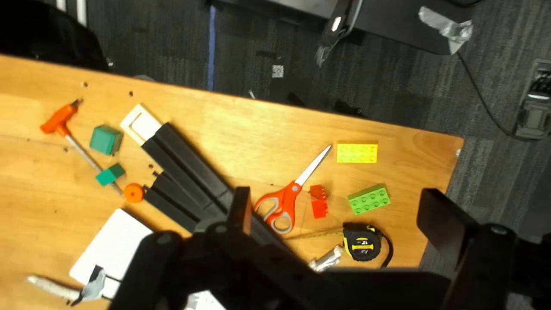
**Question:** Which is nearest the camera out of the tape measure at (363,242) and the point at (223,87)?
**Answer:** The tape measure at (363,242).

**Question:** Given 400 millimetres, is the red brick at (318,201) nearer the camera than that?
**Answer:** No.

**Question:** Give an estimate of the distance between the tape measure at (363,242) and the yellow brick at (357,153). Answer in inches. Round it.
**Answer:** Roughly 6 inches.

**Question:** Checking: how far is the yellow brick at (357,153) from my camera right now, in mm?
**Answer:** Roughly 515 millimetres.

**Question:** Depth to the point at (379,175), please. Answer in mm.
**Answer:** Roughly 542 millimetres.

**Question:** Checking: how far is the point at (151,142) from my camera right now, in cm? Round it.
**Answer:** Roughly 52 centimetres.

